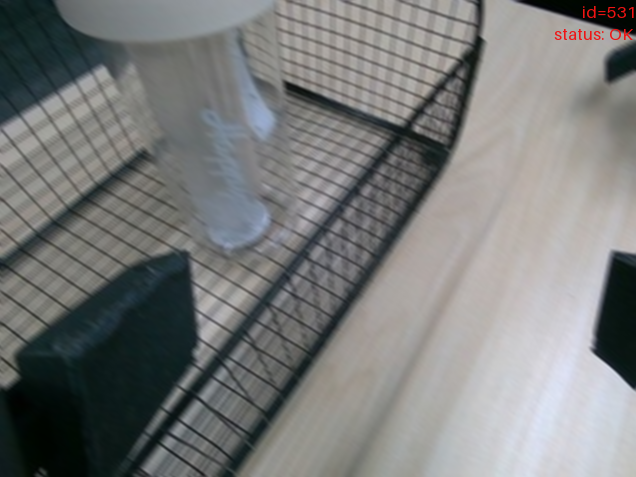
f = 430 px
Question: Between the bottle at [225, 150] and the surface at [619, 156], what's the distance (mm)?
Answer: 313mm

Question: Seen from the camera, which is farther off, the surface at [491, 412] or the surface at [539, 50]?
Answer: the surface at [539, 50]

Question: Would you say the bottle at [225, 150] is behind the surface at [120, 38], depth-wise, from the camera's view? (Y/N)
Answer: Y

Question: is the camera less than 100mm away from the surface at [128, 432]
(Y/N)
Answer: Y

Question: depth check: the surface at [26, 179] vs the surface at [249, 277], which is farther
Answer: the surface at [26, 179]

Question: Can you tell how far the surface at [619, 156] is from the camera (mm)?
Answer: 327mm

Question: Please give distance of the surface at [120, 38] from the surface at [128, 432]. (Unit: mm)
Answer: 138mm

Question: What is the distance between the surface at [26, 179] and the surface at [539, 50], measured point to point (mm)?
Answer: 474mm

